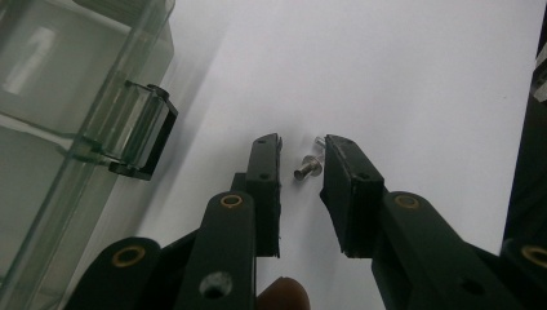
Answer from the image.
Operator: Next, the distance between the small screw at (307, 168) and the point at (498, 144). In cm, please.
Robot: 10.9 centimeters
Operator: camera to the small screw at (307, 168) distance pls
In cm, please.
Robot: 11.6 centimeters
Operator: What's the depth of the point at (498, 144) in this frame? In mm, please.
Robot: 146 millimeters
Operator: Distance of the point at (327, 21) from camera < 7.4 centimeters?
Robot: no
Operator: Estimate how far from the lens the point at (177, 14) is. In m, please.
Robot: 0.115 meters
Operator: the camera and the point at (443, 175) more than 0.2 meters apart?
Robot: no
